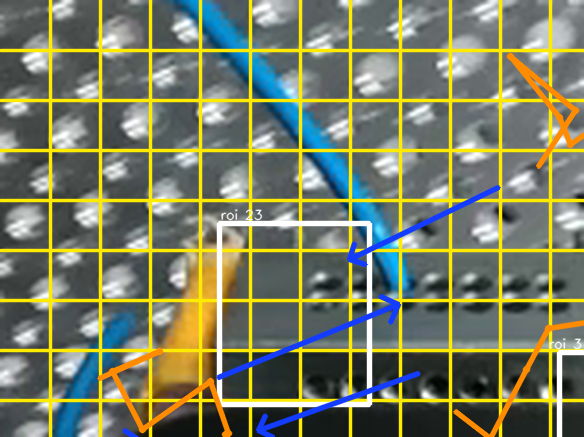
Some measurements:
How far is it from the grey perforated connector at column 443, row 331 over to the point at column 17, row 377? approx. 0.239m
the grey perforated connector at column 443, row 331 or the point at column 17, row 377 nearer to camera the grey perforated connector at column 443, row 331
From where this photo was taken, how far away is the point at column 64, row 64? approx. 0.291m
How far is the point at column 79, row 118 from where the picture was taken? approx. 0.295m
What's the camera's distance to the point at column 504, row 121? approx. 0.262m
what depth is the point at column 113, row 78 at approx. 0.288m
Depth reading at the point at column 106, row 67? approx. 0.287m
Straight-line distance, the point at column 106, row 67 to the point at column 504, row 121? approx. 0.097m
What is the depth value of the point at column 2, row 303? approx. 0.322m
